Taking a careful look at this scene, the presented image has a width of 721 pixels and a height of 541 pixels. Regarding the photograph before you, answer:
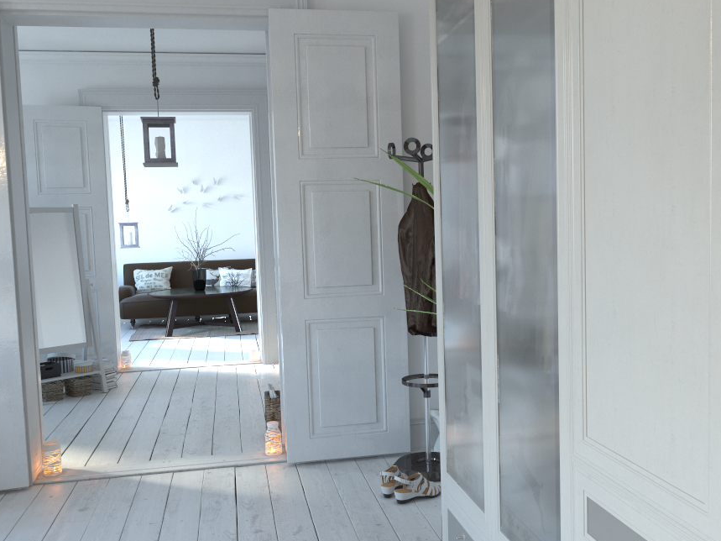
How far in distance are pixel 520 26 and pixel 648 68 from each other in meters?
3.12

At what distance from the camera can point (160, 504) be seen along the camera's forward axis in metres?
3.43

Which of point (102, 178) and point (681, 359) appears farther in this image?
point (102, 178)

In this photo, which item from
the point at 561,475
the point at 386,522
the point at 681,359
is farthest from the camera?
the point at 386,522

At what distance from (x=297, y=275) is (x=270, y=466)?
3.36ft

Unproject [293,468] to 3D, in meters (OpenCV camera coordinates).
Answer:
(-0.35, 1.03, 3.88)

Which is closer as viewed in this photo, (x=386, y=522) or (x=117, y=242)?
(x=386, y=522)

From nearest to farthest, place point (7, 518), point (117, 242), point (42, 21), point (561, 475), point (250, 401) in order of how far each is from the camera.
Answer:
point (561, 475)
point (7, 518)
point (42, 21)
point (250, 401)
point (117, 242)

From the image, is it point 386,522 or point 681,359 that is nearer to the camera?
point 681,359

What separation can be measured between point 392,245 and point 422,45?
3.55 feet

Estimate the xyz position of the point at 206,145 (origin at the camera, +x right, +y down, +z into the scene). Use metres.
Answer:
(-2.19, -1.77, 10.64)

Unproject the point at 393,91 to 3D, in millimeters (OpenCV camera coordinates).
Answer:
(171, -932, 3890)

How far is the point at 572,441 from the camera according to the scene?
57.5 inches

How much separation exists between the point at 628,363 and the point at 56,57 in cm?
633

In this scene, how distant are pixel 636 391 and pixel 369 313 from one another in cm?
274

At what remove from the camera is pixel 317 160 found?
151 inches

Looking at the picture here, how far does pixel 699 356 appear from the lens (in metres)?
1.06

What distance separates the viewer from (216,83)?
6761mm

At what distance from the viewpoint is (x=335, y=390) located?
12.9 ft

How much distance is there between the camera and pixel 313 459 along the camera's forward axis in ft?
12.9

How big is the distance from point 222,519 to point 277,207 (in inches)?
60.2

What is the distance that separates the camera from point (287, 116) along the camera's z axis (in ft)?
12.5

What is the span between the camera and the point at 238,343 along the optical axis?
828 centimetres
